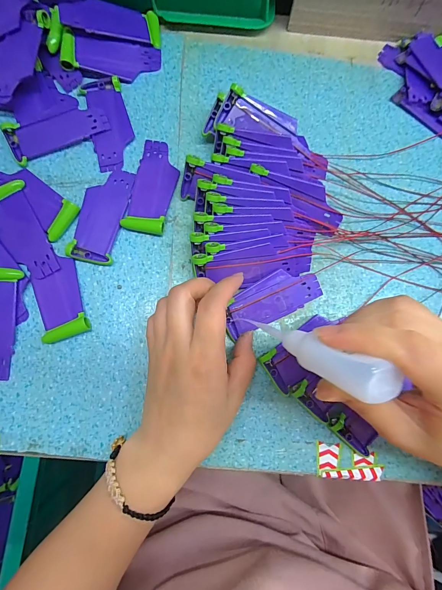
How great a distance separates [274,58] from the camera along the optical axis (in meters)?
0.302

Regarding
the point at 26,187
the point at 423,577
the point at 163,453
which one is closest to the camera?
the point at 163,453

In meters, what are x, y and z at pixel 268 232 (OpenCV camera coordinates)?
(0.039, -0.051, 0.245)

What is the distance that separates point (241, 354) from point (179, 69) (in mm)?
281

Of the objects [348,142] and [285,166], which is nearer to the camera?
[285,166]

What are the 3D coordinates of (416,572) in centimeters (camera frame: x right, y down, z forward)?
(21.1, 29.9, 32.5)

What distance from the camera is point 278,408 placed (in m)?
0.246

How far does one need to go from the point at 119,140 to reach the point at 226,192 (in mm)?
119

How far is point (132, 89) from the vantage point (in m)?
0.289

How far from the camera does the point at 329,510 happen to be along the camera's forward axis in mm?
361

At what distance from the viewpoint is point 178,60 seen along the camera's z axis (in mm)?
297

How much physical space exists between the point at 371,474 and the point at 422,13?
420mm

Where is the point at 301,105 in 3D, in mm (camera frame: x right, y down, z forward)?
(79, -185, 294)

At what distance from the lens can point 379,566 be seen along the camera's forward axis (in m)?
0.328

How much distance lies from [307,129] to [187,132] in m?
0.115

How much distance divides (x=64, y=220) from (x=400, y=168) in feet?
1.022

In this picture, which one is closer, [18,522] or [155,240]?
[155,240]

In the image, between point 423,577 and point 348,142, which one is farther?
point 423,577

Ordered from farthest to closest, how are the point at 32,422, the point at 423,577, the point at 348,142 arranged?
the point at 423,577, the point at 348,142, the point at 32,422

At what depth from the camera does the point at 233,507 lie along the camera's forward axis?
0.367 metres

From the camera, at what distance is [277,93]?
296 mm

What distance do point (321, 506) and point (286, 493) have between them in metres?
0.045

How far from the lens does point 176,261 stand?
264 mm
